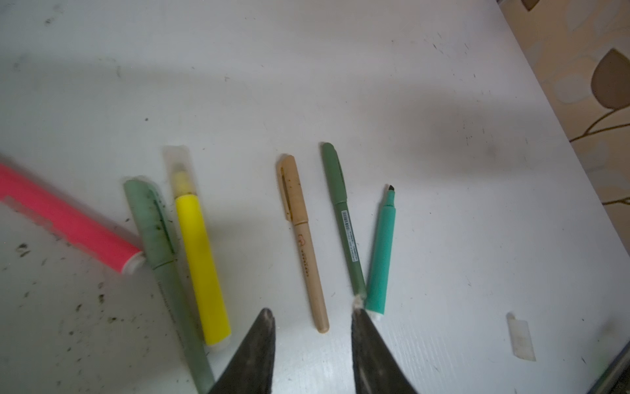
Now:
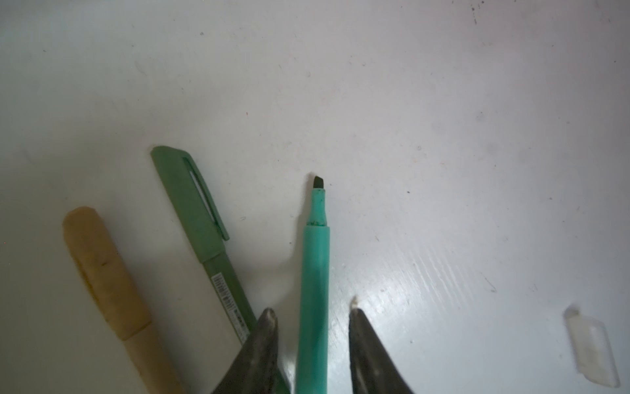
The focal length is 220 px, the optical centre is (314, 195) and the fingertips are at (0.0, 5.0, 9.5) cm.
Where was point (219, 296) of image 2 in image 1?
[343, 222]
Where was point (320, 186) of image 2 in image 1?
[392, 189]
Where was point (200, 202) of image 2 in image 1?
[340, 175]
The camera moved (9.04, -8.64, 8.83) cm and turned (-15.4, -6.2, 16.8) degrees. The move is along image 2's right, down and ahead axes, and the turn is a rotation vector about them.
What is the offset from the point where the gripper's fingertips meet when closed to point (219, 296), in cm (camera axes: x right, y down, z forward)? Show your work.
Same point in image 1: (343, 222)
Lens distortion: small
With the camera's turn undone = (343, 222) rotated by (15.4, 6.2, -16.8) degrees = (366, 150)
Disparity in x = 366 - 219 = 147 px
Pixels from centre = 366 - 314 = 52 px
Depth = (focal length * move right - pixels from centre * move ahead) / disparity = (220 * 9.04 - 52 * 8.83) / 147 = (1988.8 - 459.16) / 147 = 1529.64 / 147 = 10.4 cm
Right of the camera ~ -4.5 cm
Down from the camera ~ 4.4 cm
From the fingertips = (right, down, depth) - fingertips = (-4.5, 4.4, 10.4) - (0.0, 5.0, 9.5) = (-4.5, -0.6, 0.9) cm
Would the fingertips close on that exact spot? maybe
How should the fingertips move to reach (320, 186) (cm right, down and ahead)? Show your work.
Same point in image 1: (392, 189)
Lens distortion: small
With the camera's turn undone = (392, 189) rotated by (15.4, 6.2, -16.8) degrees = (411, 98)
Disparity in x = 411 - 320 = 91 px
Pixels from centre = 411 - 314 = 97 px
Depth = (focal length * move right - pixels from centre * move ahead) / disparity = (220 * 9.04 - 97 * 8.83) / 91 = (1988.8 - 856.51) / 91 = 1132.29 / 91 = 12.4 cm
Right of the camera = (x - centre x) * depth / focal length = (320 - 314) * 12.4 / 220 = 0.3 cm
Down from the camera = (y - centre y) * depth / focal length = (186 - 195) * 12.4 / 220 = -0.5 cm
From the fingertips = (right, down, depth) - fingertips = (0.3, -0.5, 12.4) - (0.0, 5.0, 9.5) = (0.3, -5.5, 2.9) cm
Would the fingertips close on that exact spot? no
